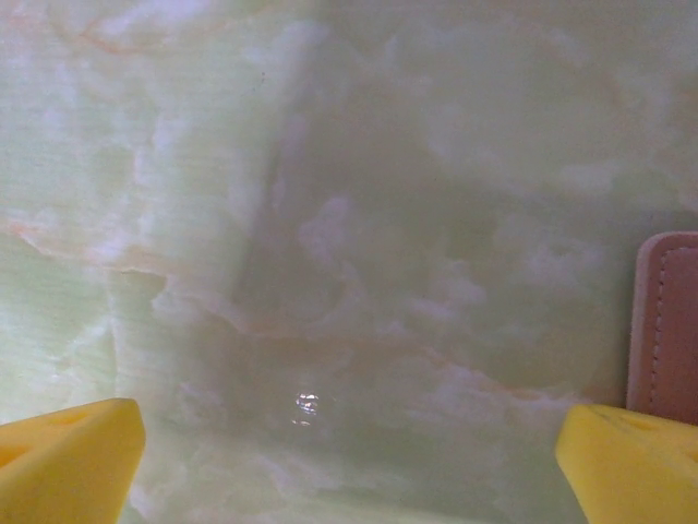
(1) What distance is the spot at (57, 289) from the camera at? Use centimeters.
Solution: Approx. 10.8 cm.
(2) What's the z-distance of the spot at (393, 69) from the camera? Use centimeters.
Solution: Approx. 9.0 cm.
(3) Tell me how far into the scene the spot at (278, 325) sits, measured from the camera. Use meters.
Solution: Approx. 0.100 m.
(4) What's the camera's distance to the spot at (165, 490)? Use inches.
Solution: Approx. 4.3 in.
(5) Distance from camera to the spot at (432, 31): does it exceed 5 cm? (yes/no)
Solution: Yes.
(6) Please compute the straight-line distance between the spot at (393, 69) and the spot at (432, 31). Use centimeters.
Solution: Approx. 1.1 cm.
